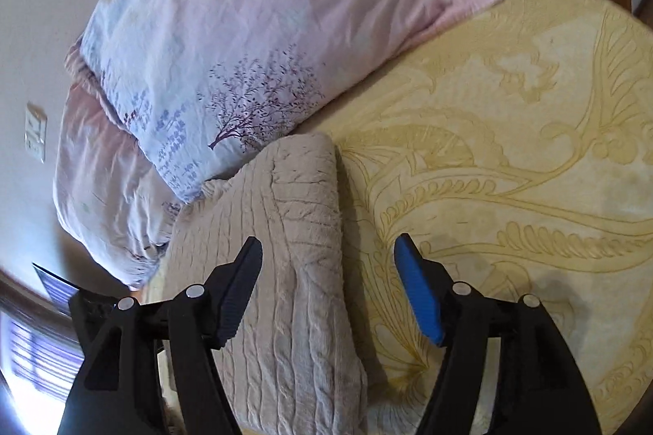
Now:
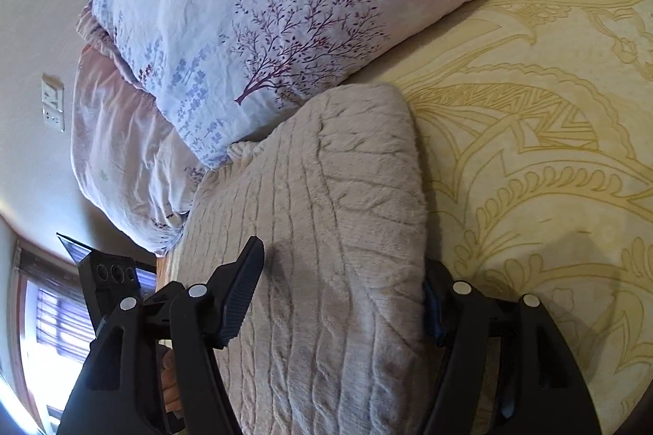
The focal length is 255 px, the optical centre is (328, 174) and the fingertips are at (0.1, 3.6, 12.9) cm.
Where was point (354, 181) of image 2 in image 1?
[294, 201]
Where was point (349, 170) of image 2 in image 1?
[290, 195]
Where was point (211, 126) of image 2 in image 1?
[188, 166]
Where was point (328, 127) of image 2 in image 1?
[278, 167]
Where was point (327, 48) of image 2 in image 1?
[279, 106]
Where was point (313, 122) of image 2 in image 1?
[268, 164]
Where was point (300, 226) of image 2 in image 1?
[260, 234]
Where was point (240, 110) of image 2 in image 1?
[212, 154]
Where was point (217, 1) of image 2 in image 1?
[195, 65]
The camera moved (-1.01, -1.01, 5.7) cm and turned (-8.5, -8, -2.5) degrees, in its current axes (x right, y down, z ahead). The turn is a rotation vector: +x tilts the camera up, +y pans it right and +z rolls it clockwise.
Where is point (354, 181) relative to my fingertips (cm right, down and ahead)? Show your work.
Same point in image 1: (294, 201)
Lens distortion: small
Without the rotation = (294, 201) rotated by (8.5, 8, 2.5) degrees = (330, 162)
Parallax in x = 330 - 354 = -24 px
Pixels from centre = 330 - 328 = 2 px
Depth = (focal length × move right - pixels from centre × move ahead) / parallax = (255 × (-1.01) - 2 × 5.7) / (-24) = (-257.55 - 11.4) / (-24) = -268.95 / (-24) = 11.2 cm
Right of the camera = (x - centre x) × depth / focal length = (354 - 328) × 11.2 / 255 = 1.1 cm
Down from the camera = (y - centre y) × depth / focal length = (181 - 174) × 11.2 / 255 = 0.3 cm
Offset = (right, down, depth) - fingertips = (1.1, 0.3, 11.2) - (0.1, 3.6, 12.9) = (1.0, -3.3, -1.7) cm
Would closing now pinch that exact spot? no
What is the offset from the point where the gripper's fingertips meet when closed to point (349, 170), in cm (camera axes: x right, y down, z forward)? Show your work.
Same point in image 1: (290, 195)
Lens distortion: small
Without the rotation = (290, 195) rotated by (8.5, 8, 2.5) degrees = (326, 156)
Parallax in x = 326 - 349 = -23 px
Pixels from centre = 326 - 328 = -2 px
Depth = (focal length × move right - pixels from centre × move ahead) / parallax = (255 × (-1.01) - (-2) × 5.7) / (-23) = (-257.55 - (-11.4)) / (-23) = -246.15 / (-23) = 10.7 cm
Right of the camera = (x - centre x) × depth / focal length = (349 - 328) × 10.7 / 255 = 0.9 cm
Down from the camera = (y - centre y) × depth / focal length = (170 - 174) × 10.7 / 255 = -0.2 cm
Offset = (right, down, depth) - fingertips = (0.9, -0.2, 10.7) - (0.1, 3.6, 12.9) = (0.8, -3.8, -2.2) cm
Would closing now pinch that exact spot? no
